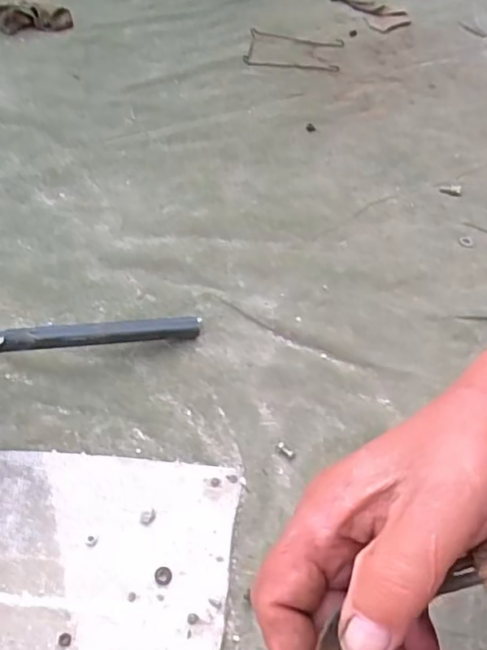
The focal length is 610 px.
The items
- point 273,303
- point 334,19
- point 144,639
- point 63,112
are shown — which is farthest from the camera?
point 334,19

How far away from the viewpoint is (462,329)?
0.725 meters

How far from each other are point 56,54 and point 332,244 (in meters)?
0.667

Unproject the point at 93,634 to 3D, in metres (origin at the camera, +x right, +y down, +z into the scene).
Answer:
(-0.132, 0.274, 0.530)

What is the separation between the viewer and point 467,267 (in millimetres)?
786

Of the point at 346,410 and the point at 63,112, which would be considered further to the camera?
the point at 63,112

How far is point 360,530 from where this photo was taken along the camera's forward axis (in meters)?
0.226

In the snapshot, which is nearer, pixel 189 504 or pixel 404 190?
pixel 189 504

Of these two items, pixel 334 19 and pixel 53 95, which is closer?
pixel 53 95

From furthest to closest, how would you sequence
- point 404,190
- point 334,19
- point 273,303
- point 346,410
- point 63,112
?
point 334,19, point 63,112, point 404,190, point 273,303, point 346,410

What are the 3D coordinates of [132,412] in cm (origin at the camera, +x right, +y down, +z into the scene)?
(-12.3, 9.8, 67.1)

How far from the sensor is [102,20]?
46.46 inches

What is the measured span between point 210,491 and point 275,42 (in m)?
0.898

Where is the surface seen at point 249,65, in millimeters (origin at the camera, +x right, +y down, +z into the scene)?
(10, -466, 1104)

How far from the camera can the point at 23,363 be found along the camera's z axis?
716 millimetres

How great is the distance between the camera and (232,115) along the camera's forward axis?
1006 mm

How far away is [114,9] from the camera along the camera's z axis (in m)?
1.195

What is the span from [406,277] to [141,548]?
0.461 m

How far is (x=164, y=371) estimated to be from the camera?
707mm

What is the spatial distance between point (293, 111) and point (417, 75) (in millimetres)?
237

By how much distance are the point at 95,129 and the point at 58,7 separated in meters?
0.356

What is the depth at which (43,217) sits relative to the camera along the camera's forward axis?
2.862ft

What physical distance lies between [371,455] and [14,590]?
1.516 feet
